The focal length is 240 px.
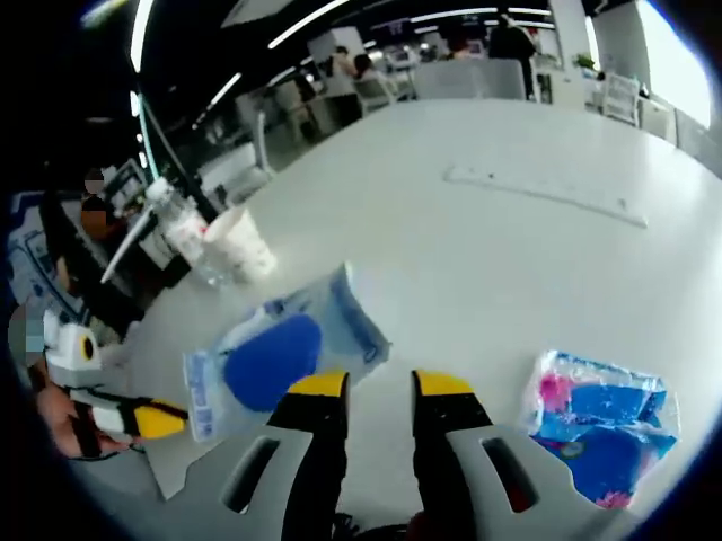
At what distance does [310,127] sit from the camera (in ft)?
11.297

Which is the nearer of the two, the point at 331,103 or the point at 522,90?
the point at 522,90

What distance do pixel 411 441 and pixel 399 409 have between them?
24mm

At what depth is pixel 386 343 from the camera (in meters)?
0.138

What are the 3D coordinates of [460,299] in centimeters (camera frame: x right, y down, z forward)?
(6.9, 2.7, 17.7)

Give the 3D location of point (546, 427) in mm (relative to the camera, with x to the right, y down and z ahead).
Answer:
(81, 76, 69)

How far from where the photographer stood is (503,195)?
243mm

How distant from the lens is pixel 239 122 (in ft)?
10.773

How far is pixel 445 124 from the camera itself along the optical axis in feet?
1.520

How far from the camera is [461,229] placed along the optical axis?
0.744 ft

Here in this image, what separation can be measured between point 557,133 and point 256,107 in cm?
463.7

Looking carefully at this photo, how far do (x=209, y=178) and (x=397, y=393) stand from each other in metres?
1.989

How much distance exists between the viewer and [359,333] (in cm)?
16.3

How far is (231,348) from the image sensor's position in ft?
0.662

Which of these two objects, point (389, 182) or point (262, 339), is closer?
point (262, 339)

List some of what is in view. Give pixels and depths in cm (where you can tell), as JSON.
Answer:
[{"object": "small colourful packet", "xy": [598, 424]}, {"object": "long flat strip", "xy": [547, 189], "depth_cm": 22.5}]

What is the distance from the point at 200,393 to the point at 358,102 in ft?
10.513

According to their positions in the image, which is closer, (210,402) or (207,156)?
(210,402)
